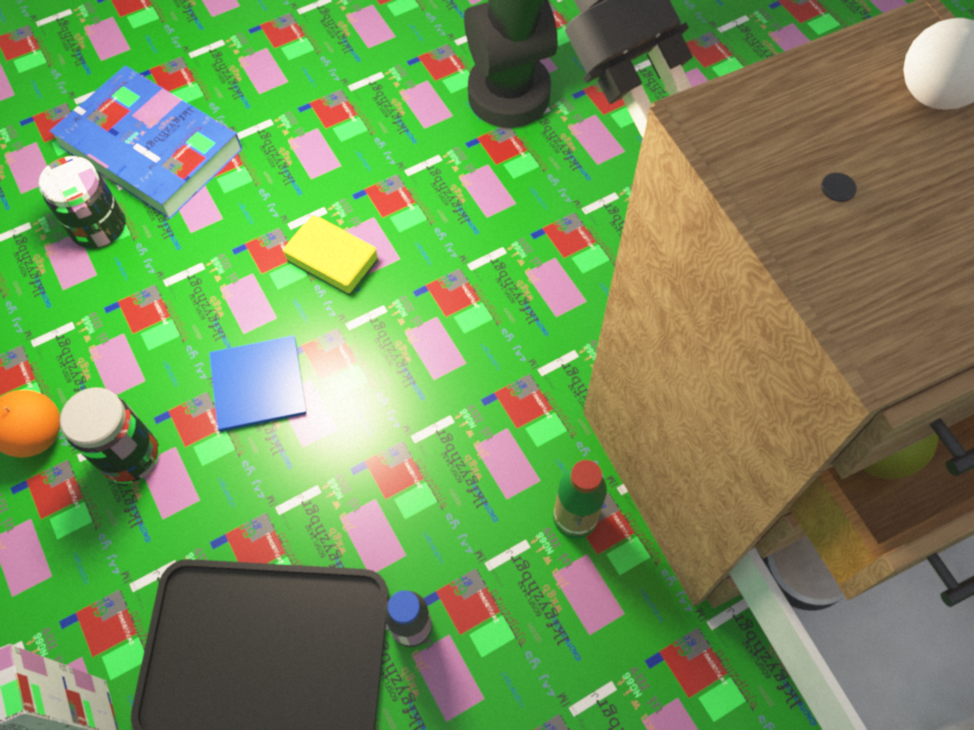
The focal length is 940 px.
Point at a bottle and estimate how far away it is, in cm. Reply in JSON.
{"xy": [408, 618], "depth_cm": 89.6}
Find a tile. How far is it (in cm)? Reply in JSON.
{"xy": [257, 384], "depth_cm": 110.9}
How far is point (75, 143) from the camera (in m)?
1.240
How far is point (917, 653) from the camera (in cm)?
86.6
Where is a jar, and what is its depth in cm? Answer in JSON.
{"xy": [82, 202], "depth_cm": 112.5}
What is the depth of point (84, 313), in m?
1.163
